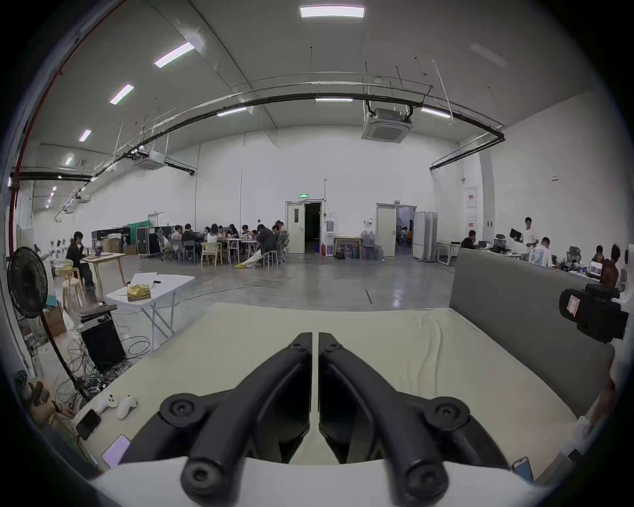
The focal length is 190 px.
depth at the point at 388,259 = 683 centimetres
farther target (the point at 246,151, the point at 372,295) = The point at 246,151
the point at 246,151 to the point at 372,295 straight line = 771 centimetres
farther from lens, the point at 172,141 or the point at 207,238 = The point at 172,141
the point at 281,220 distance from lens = 750 centimetres
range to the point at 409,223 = 802 centimetres
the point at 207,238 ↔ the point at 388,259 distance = 622 centimetres
